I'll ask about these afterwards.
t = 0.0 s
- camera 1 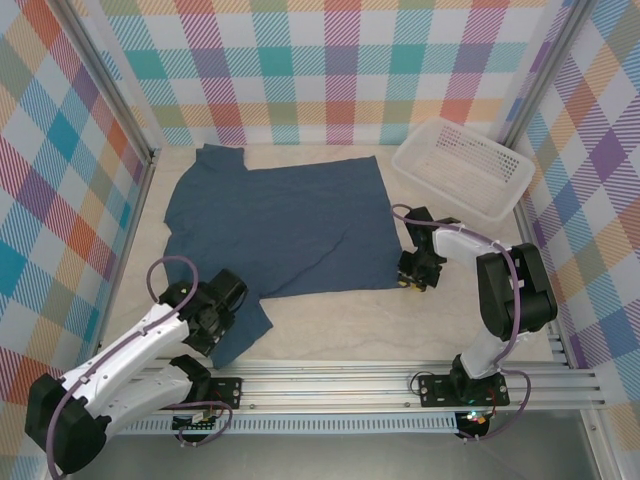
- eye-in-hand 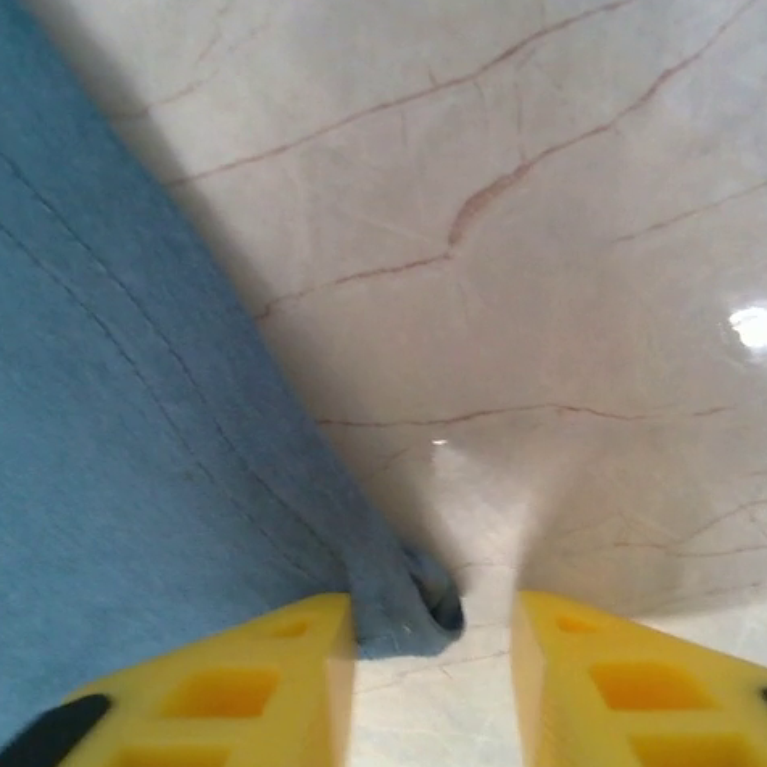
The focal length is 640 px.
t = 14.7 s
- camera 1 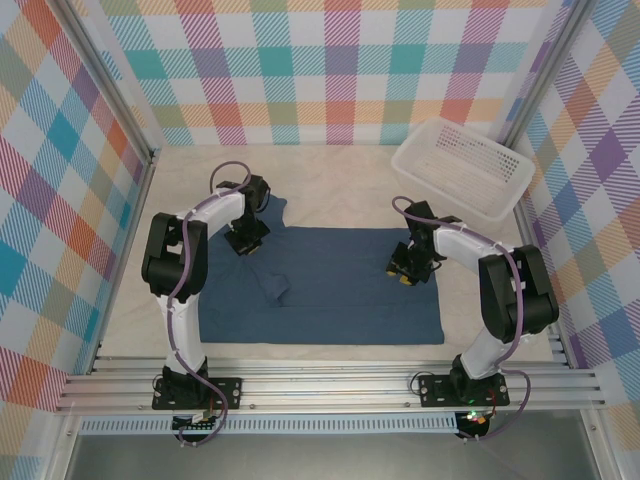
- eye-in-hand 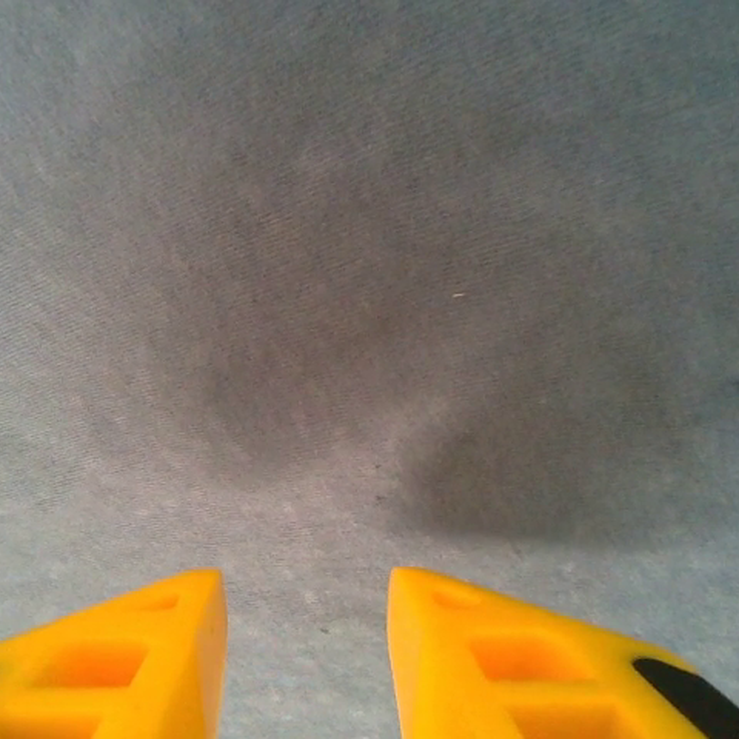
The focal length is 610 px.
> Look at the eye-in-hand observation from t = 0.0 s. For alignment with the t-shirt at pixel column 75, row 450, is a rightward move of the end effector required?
no
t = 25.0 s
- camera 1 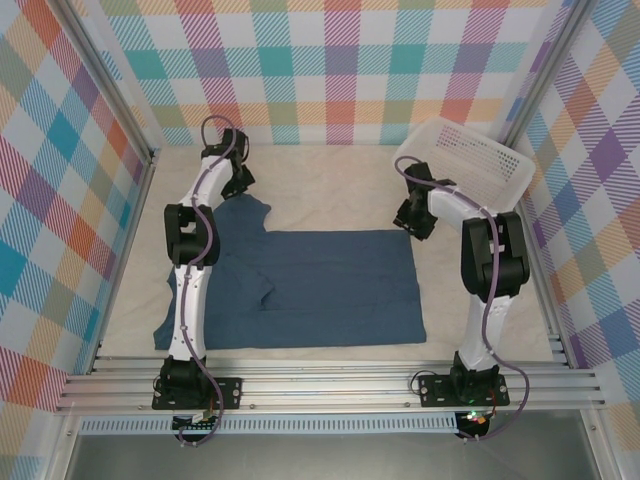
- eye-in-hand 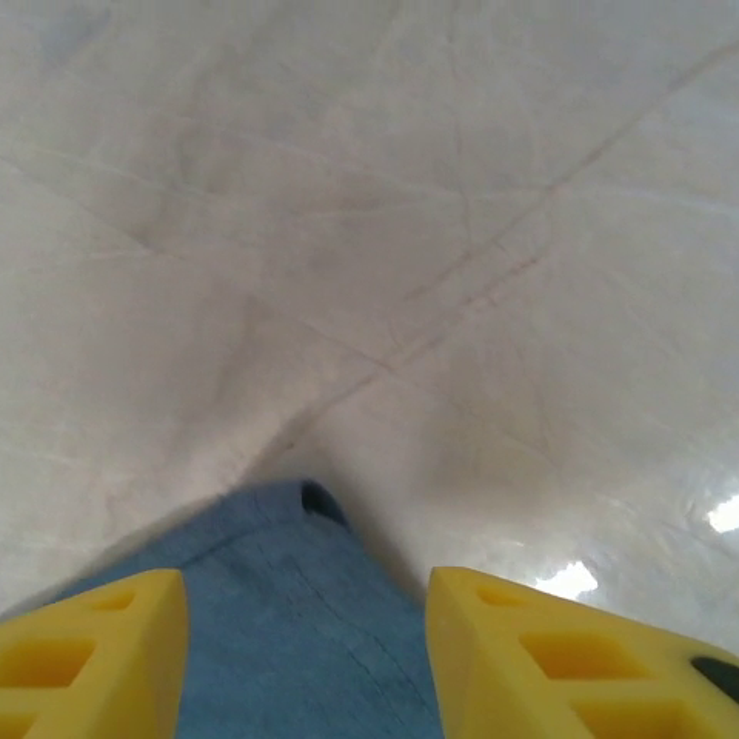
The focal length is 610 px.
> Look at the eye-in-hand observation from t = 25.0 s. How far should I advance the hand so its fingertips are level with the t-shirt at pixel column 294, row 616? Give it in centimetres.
1.7 cm
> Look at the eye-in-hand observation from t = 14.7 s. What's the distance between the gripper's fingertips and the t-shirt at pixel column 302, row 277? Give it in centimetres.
4.9 cm
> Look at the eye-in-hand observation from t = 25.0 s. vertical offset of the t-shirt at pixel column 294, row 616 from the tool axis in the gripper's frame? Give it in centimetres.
down: 2.3 cm
